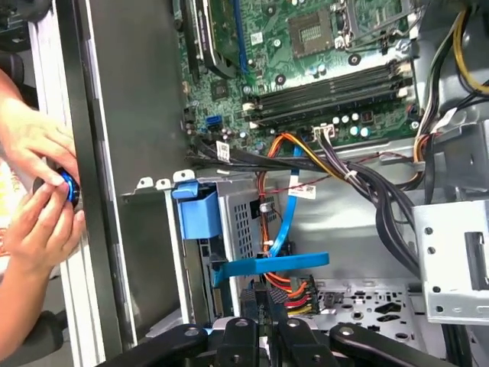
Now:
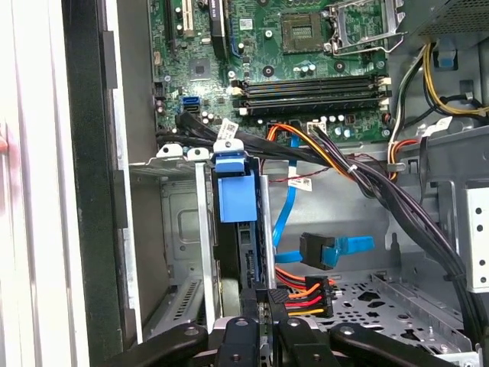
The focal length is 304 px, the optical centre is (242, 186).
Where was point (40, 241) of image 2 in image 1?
hidden
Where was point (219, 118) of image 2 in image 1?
[239, 131]
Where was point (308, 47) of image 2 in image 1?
[317, 47]
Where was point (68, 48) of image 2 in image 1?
[72, 118]
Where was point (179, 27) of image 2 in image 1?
[198, 56]
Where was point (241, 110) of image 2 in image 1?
[250, 124]
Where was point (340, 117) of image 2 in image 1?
[354, 116]
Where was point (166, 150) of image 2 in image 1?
[142, 182]
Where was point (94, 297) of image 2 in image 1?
[100, 292]
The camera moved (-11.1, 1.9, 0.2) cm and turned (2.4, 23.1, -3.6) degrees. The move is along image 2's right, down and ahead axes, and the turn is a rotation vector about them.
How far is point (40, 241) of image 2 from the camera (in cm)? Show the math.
Same point in image 1: hidden, so can't triangulate
Depth ~ 33.5 cm
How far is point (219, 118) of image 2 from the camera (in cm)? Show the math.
Same point in image 1: (239, 131)
Lens distortion: small
Without the rotation = (239, 131) rotated by (-2.4, -23.1, 3.6) degrees = (113, 136)
Shift in x = 113 - 219 = -106 px
Pixels from centre = 113 - 242 = -129 px
Depth = (focal length * move right - pixels from centre * move ahead) / shift = (304 * (-11.1) - (-129) * 0.2) / (-106) = (-3374.4 - (-25.8)) / (-106) = -3348.6 / (-106) = 31.6 cm
